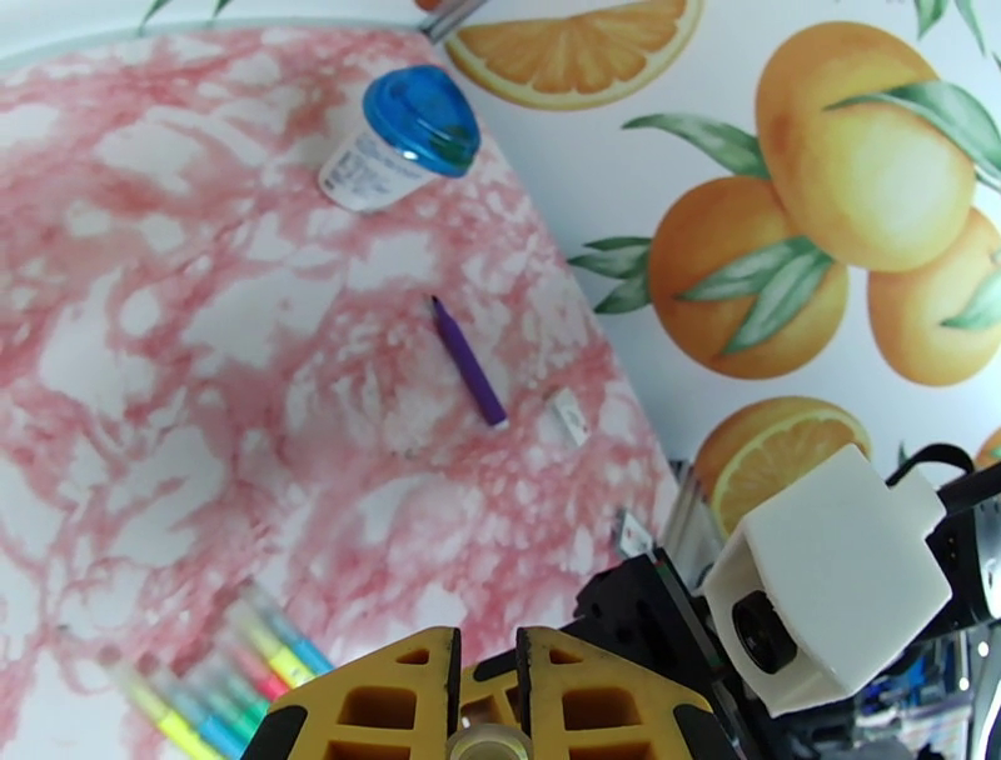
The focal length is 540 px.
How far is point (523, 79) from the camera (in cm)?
60.3
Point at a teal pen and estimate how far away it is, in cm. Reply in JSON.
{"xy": [252, 591], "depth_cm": 25.8}
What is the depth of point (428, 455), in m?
0.39
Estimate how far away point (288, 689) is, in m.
0.24
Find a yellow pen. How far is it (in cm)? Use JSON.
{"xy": [123, 674], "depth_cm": 18.4}
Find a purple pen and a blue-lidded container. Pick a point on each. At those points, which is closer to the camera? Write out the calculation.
Purple pen: at (453, 339), depth: about 42.8 cm
Blue-lidded container: at (414, 135), depth: about 31.8 cm
Comparison: 31.8 < 42.8
Answer: blue-lidded container
